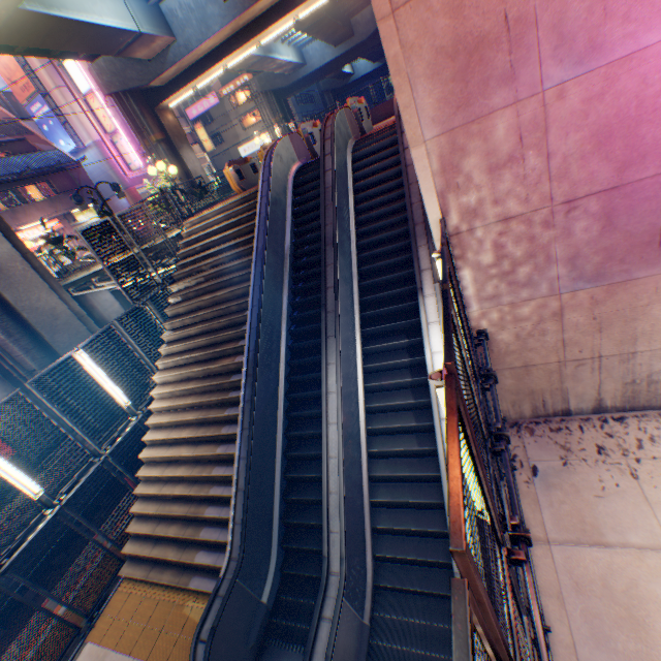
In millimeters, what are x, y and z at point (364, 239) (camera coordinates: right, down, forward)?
(856, -2331, 8430)

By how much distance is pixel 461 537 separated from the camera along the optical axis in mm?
1499

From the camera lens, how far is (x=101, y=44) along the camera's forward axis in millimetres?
14625

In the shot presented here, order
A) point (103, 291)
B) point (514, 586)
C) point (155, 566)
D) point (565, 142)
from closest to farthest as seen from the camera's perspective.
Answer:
1. point (514, 586)
2. point (565, 142)
3. point (155, 566)
4. point (103, 291)

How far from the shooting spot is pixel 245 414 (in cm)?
686

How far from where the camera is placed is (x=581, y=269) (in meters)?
5.24

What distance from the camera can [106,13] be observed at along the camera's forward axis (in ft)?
44.9

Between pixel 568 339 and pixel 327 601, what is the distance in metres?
5.87

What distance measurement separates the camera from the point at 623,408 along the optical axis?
6500mm

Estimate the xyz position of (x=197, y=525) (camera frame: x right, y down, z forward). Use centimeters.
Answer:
(-299, 439, 745)

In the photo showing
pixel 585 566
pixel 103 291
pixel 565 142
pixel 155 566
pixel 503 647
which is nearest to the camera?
pixel 503 647

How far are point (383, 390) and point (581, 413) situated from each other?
4.10 meters

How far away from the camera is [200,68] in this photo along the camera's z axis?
18.9 metres

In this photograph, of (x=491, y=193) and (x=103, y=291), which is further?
(x=103, y=291)

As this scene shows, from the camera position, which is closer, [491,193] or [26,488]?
[491,193]

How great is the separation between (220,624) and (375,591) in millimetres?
2553

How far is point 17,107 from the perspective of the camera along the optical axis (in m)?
31.0

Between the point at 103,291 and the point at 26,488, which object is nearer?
the point at 26,488

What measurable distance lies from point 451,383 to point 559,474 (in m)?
5.57

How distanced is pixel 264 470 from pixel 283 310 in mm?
3774

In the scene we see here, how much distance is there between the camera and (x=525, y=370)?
6.56 m

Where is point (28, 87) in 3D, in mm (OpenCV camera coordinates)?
(-26165, -21066, 28625)

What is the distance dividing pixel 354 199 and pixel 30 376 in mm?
14429
